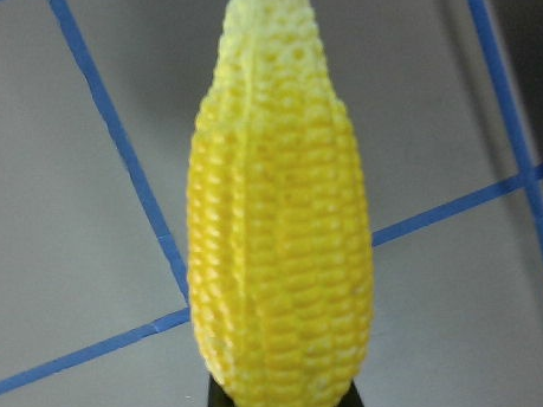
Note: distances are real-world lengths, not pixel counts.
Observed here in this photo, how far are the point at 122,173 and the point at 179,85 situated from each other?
68 millimetres

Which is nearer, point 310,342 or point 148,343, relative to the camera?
point 310,342

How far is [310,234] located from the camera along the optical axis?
0.396 ft

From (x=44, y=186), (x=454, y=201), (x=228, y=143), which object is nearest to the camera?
(x=228, y=143)

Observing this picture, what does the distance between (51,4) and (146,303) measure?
0.20m

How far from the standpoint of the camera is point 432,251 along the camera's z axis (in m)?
0.39

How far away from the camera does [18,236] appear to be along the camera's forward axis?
1.165 ft

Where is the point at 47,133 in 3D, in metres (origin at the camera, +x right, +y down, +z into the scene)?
(-0.143, -0.045, 0.342)

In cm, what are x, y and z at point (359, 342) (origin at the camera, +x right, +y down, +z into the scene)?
(2.0, 3.2, 12.9)

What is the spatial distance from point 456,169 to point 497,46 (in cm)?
8.2

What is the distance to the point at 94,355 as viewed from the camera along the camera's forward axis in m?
0.38

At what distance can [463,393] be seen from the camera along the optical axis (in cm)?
41.6

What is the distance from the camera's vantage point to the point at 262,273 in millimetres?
120

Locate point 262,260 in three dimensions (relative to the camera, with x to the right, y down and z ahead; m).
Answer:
(-0.002, 0.012, 0.120)

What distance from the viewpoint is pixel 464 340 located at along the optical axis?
40.5cm

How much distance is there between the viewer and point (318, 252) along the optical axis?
4.78 inches

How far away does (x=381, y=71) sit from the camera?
355 mm

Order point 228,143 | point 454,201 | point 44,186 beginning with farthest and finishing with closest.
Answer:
point 454,201, point 44,186, point 228,143

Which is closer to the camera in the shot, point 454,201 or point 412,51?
point 412,51

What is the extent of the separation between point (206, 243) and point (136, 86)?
24.3cm

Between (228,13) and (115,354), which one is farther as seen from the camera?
(115,354)

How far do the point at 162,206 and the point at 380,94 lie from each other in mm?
160

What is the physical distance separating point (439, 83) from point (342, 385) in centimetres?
27.6
